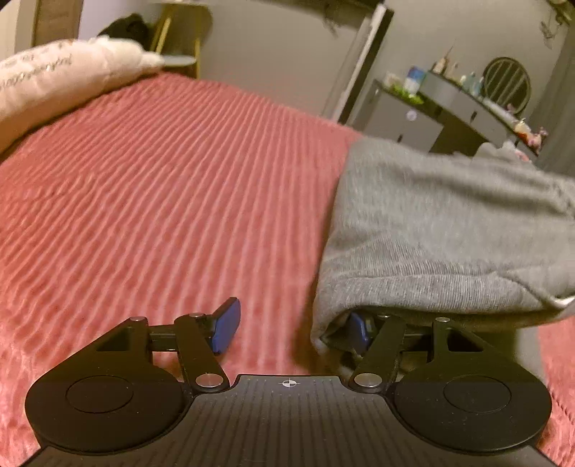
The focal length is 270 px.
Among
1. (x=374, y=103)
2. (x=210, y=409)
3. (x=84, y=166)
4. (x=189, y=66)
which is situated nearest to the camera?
(x=210, y=409)

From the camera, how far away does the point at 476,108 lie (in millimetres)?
1122

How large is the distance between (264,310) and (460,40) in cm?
196.0

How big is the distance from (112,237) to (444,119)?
1.620m

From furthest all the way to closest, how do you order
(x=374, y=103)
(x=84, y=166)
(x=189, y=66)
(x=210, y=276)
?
(x=189, y=66) > (x=374, y=103) > (x=84, y=166) > (x=210, y=276)

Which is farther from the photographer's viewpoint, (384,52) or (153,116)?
(384,52)

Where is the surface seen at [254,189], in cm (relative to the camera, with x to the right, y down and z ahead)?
(-4.3, -5.3, 30.5)

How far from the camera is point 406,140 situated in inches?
53.68

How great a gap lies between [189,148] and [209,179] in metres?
0.072

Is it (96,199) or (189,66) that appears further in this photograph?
(189,66)

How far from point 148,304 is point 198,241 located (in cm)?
7.3

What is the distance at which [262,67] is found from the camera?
1648 millimetres

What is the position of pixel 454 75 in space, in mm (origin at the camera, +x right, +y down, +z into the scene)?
(1072, -1048, 1289)

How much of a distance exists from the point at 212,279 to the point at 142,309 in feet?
0.204

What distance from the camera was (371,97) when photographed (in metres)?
1.372

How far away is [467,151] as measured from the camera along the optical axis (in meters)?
1.320

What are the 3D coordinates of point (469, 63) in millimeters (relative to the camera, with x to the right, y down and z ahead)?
(1170, -1132, 1202)

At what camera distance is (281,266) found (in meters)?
0.238

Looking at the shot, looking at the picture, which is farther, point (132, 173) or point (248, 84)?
point (248, 84)

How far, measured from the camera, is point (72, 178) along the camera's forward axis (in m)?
0.225

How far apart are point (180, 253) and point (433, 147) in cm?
160.2

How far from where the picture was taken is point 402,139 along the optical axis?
1.367 m

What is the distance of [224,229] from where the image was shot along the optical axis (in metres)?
0.247
